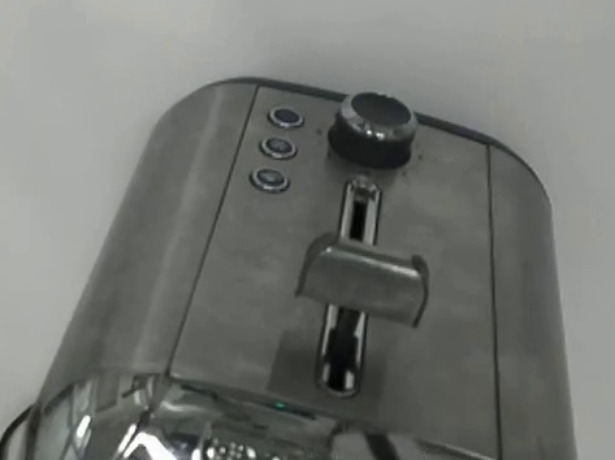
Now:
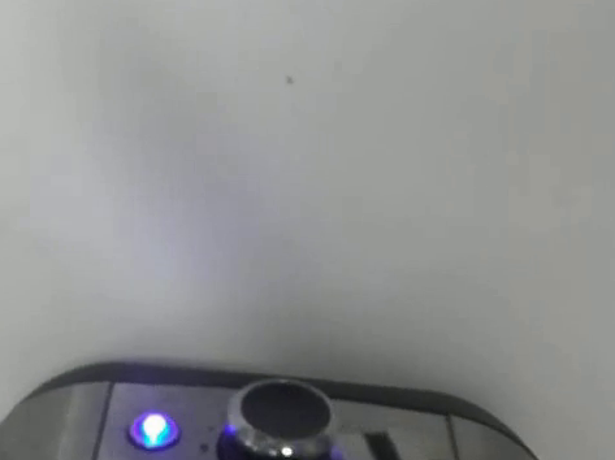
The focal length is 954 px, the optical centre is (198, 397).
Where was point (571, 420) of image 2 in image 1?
[577, 165]
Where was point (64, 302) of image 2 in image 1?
[228, 21]
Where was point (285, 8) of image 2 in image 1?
out of view
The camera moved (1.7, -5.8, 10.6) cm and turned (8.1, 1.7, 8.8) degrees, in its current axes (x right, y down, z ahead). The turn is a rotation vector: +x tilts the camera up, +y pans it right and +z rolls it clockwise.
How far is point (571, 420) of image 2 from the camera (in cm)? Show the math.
Match in image 1: (577, 165)
Lens distortion: small
With the camera's turn undone = (577, 165) rotated by (-8.1, -1.7, -8.8) degrees = (507, 255)
Shift in y = 255 - 420 = -165 px
Pixels from centre = 255 - 397 = -142 px
Depth = (focal length * move down - pixels from centre * move ahead) / shift = (954 * (-5.8) - (-142) * 10.6) / (-165) = (-5533.2 - (-1505.2)) / (-165) = -4028 / (-165) = 24.4 cm
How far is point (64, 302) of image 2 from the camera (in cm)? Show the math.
Match in image 1: (228, 21)
Lens distortion: small
With the camera's turn undone = (228, 21) rotated by (-8.1, -1.7, -8.8) degrees = (154, 171)
Shift in y = 171 - 302 = -131 px
Pixels from centre = 171 - 397 = -226 px
Depth = (focal length * move down - pixels from centre * move ahead) / shift = (954 * (-5.8) - (-226) * 10.6) / (-131) = (-5533.2 - (-2395.6)) / (-131) = -3137.6 / (-131) = 24.0 cm
